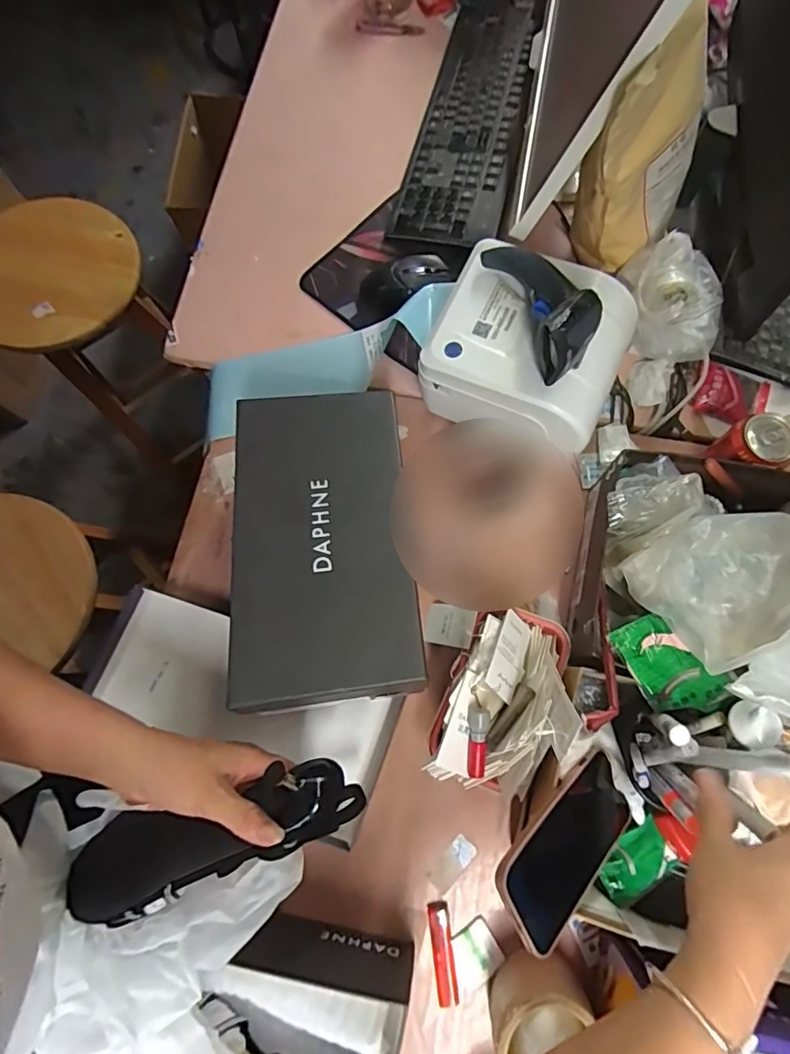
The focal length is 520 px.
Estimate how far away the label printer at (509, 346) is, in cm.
56.9
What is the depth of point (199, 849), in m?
0.37
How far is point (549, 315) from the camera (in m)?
0.47
